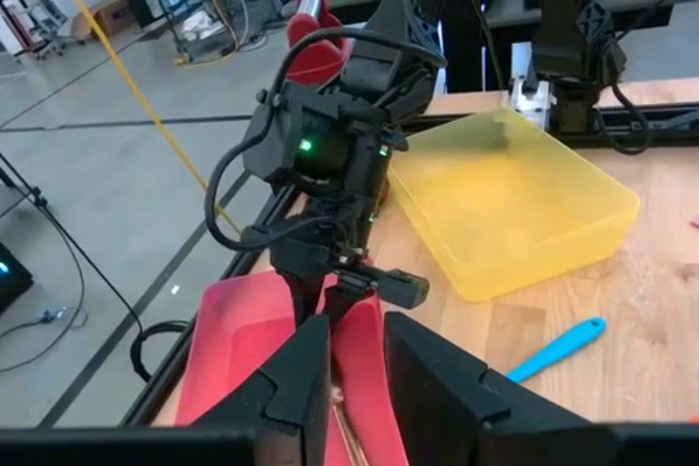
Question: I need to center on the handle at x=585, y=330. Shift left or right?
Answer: right

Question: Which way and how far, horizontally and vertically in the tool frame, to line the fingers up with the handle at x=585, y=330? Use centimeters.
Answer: 23.5 right, 14.6 down

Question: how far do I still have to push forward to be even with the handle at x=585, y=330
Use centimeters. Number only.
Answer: 24.9

